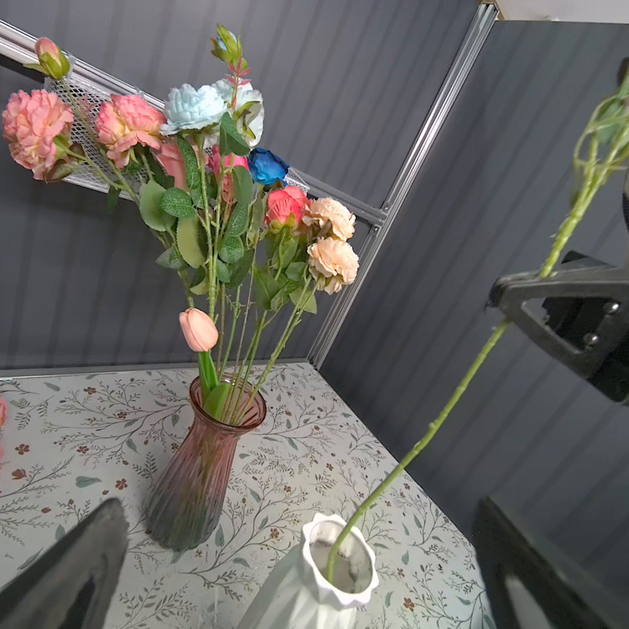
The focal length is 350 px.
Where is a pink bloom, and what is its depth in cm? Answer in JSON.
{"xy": [38, 119], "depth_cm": 33.1}
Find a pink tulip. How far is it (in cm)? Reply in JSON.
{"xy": [195, 322], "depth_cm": 37.0}
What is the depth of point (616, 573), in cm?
61.8
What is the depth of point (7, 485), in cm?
45.1
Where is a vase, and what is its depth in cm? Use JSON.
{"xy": [296, 601], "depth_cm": 28.3}
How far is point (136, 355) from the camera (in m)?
0.76
